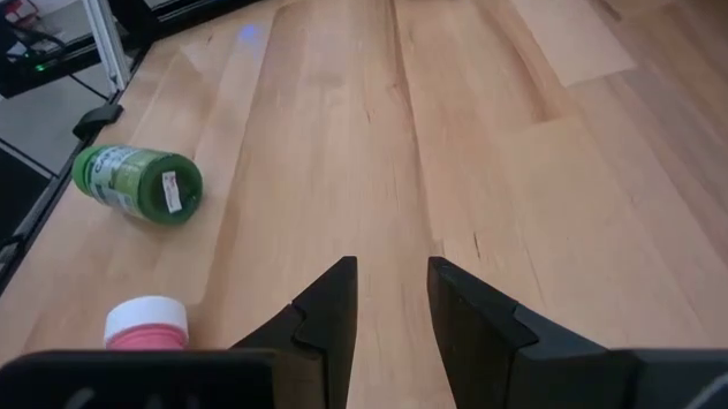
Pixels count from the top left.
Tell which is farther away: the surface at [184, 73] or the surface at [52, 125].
The surface at [52, 125].

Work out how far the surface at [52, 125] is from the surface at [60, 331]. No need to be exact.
276 cm.

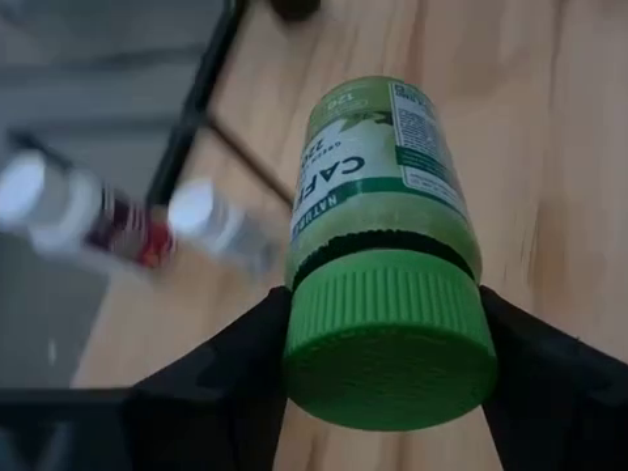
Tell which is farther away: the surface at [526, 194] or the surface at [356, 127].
The surface at [526, 194].

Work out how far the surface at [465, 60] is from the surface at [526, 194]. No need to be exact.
16 cm.

